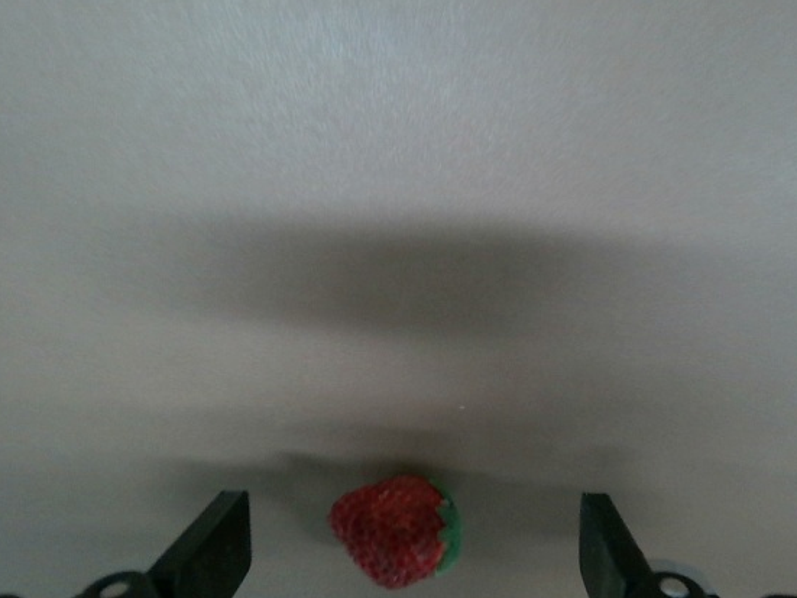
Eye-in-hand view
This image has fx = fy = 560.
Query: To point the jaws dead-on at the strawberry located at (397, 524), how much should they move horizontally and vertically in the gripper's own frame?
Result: 0.005 metres left, then 0.001 metres down
